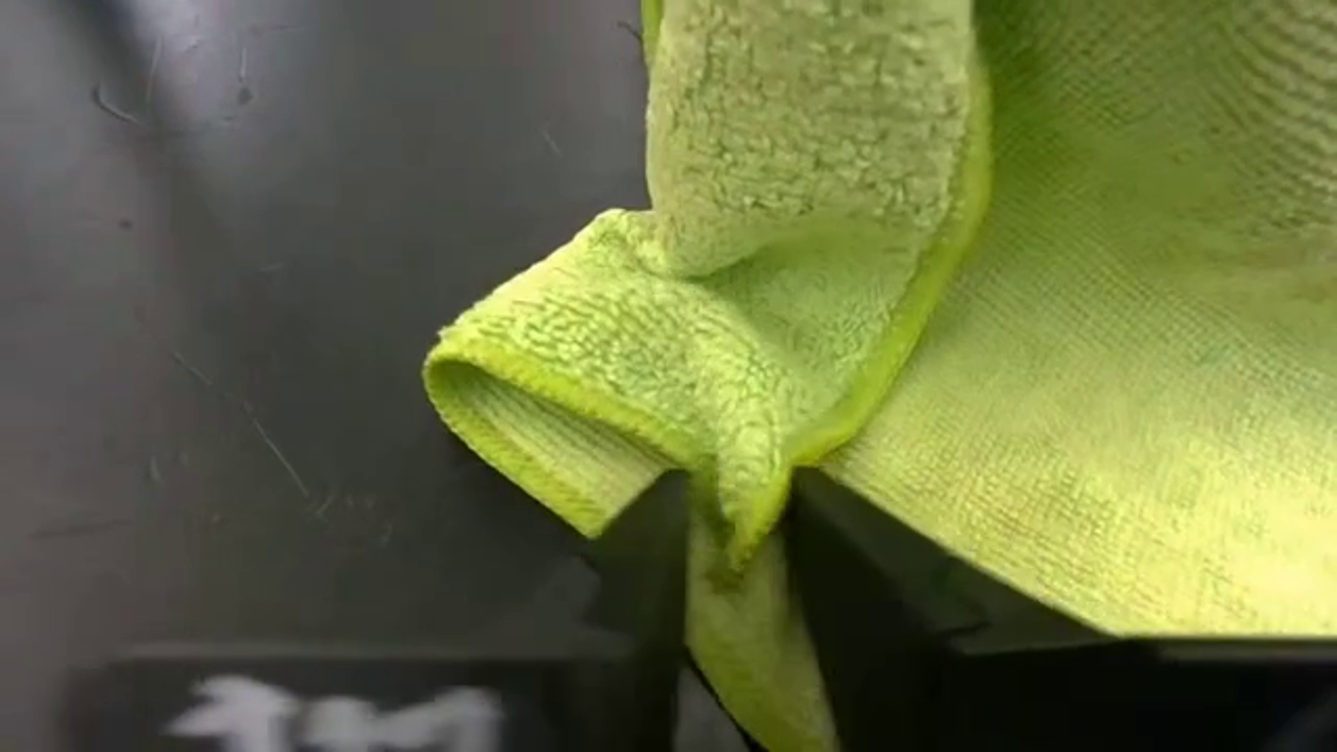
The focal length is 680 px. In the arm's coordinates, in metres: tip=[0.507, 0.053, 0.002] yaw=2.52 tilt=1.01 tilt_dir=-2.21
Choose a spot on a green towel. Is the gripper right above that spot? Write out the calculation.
Green towel: pixel (1083, 425)
Where the gripper would land: (736, 495)
Gap right in the image ~ 0.054 m
Gap up in the image ~ 0.008 m
Image right, in the arm's axes = (cos(yaw), sin(yaw)) = (cos(2.52), sin(2.52)) = (-0.813, 0.582)
Image up, in the arm's axes = (-sin(yaw), cos(yaw)) = (-0.582, -0.813)
Move = gap right * image right + gap up * image up = 0.054 * (-0.813, 0.582) + 0.008 * (-0.582, -0.813) = (-0.049, 0.025) m
Goal = tip + move = (0.507, 0.053) + (-0.049, 0.025) = (0.458, 0.078) m
Length of the move = sqrt((-0.049)**2 + 0.025**2) = 0.055 m
Lined up (within 0.02 m)? 0.055 >= 0.02, so no
